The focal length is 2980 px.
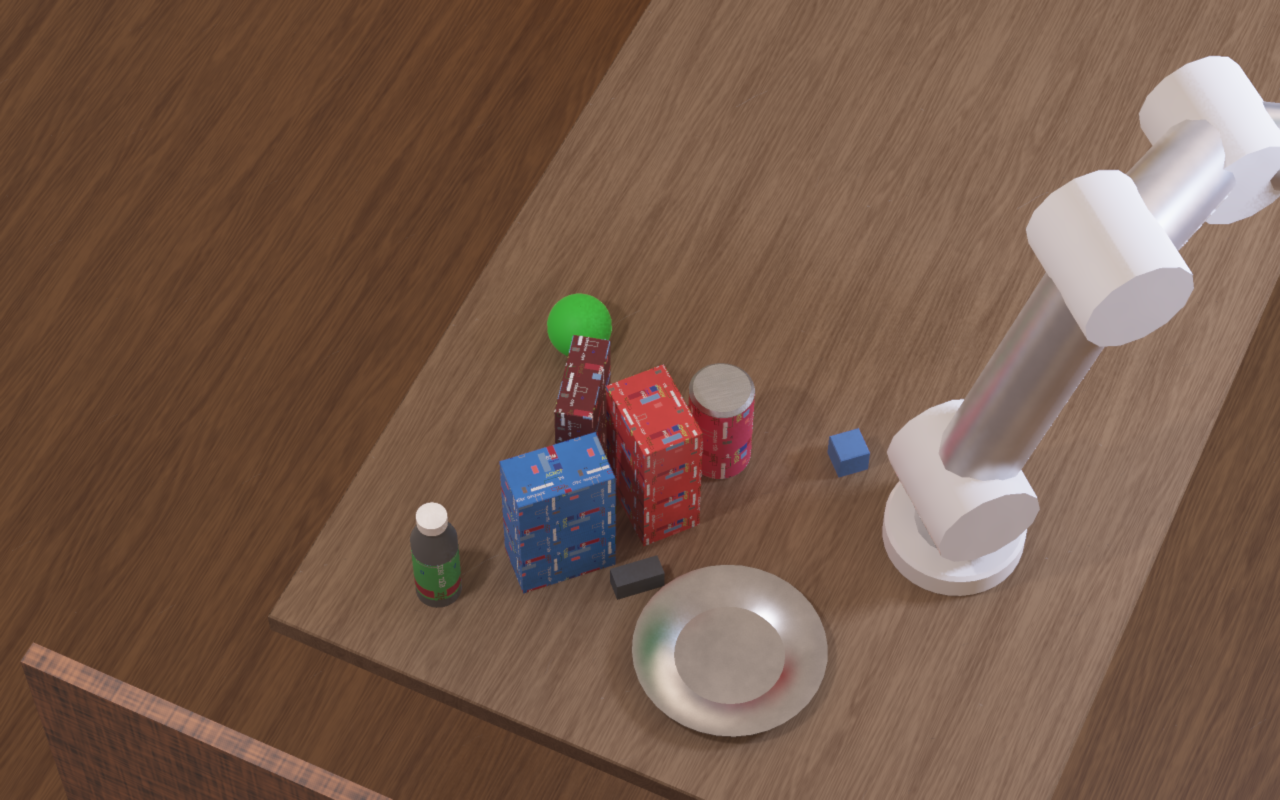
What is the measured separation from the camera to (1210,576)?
405.0cm

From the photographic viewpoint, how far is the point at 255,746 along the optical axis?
2.42 meters

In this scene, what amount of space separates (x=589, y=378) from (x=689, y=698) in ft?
1.07

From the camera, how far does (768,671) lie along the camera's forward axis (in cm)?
293.0

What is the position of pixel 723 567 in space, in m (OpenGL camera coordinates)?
(0.083, -0.167, -2.983)

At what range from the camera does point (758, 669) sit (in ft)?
9.62

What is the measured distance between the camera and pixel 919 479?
290.5 centimetres

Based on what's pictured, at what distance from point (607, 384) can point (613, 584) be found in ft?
0.66

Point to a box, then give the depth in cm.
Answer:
[558, 512], 288.1 cm

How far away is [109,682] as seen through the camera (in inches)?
96.67

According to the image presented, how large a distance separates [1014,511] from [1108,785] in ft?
3.54

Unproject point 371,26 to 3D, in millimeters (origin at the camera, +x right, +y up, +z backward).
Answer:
(-413, 575, -4591)

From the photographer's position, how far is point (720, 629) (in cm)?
295.6

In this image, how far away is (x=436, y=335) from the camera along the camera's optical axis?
13.998 feet

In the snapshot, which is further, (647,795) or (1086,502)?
(647,795)

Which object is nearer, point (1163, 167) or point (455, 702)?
point (1163, 167)

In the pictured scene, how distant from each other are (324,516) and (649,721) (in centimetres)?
128.1

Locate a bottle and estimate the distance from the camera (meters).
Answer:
[435,557], 2.894 meters

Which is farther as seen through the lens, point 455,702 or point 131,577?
point 131,577
